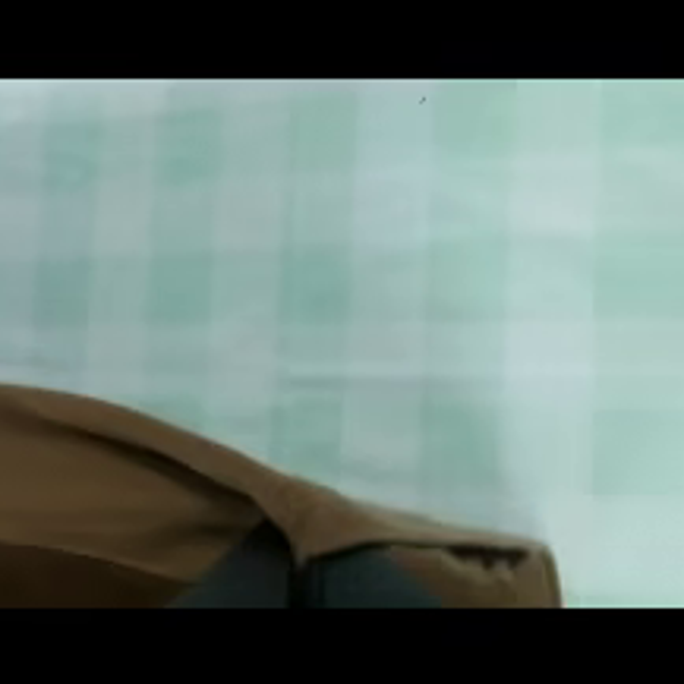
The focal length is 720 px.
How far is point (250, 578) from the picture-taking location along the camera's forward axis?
0.138 m

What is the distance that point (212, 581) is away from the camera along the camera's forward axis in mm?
136

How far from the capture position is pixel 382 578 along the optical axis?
0.462 feet

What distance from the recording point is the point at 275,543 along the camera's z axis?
15.9cm

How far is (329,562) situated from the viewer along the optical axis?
0.153 metres

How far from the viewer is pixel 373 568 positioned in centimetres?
14.6
